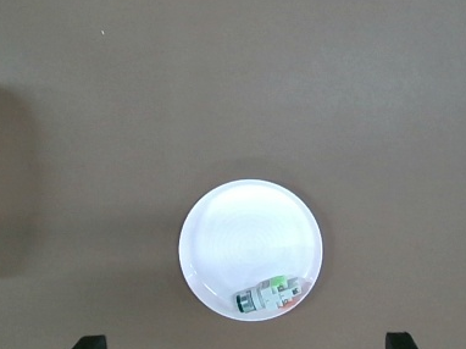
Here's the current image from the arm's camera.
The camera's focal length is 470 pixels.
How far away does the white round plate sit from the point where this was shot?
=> around 617 mm
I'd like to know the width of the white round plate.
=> around 183 mm
